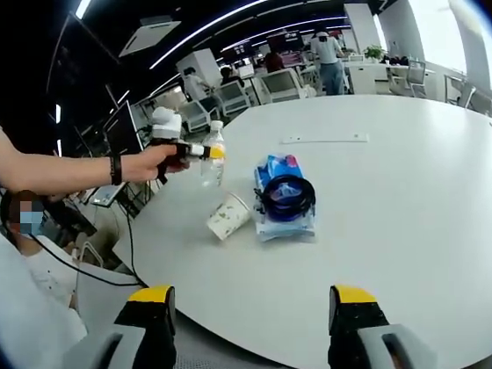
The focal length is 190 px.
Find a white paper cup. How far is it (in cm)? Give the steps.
Position in the image: (231, 214)
Endpoints: (213, 231), (243, 201)
Apparent span = √((243 − 213)² + (231 − 201)²) = 42 px
Actual span ≈ 8.1 cm
Depth = focal length × actual span ÷ apparent span = 190 × 8.1 ÷ 42 = 36.6 cm
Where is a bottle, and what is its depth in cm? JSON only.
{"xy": [212, 167], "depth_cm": 43.4}
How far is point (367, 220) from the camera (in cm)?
28.0
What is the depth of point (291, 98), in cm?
197.2
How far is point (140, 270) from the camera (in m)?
0.40
